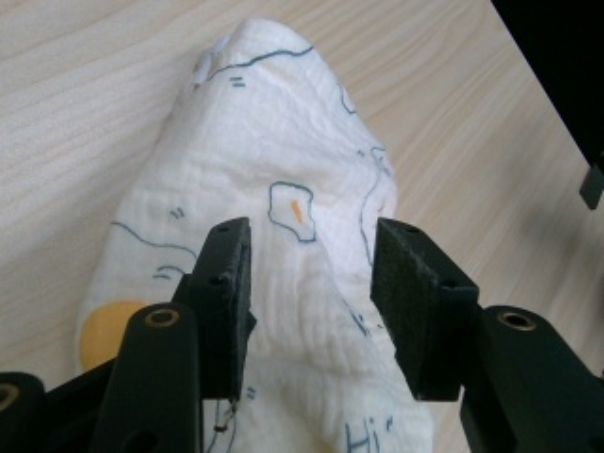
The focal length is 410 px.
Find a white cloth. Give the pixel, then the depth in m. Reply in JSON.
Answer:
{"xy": [272, 274], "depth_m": 0.135}

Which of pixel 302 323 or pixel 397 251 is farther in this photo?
pixel 302 323

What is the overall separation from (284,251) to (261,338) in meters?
0.03

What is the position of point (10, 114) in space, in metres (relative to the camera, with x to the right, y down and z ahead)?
(-0.105, -0.041, 0.141)

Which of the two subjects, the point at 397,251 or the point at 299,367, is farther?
the point at 299,367

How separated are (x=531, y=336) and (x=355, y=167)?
4.99 inches

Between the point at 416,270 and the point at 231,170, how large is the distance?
0.08 metres

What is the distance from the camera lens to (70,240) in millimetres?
143

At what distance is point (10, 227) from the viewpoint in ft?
0.44

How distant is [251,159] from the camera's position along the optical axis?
5.78 inches

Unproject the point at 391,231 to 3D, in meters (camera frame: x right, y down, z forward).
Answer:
(0.021, 0.001, 0.098)

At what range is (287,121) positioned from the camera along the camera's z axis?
0.16 meters

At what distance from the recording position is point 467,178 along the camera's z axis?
280mm

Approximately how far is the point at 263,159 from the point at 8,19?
0.11 metres

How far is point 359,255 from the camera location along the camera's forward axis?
0.19m

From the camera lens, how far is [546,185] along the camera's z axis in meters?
0.34

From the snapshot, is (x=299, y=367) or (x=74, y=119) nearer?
(x=299, y=367)

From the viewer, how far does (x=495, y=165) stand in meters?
0.30
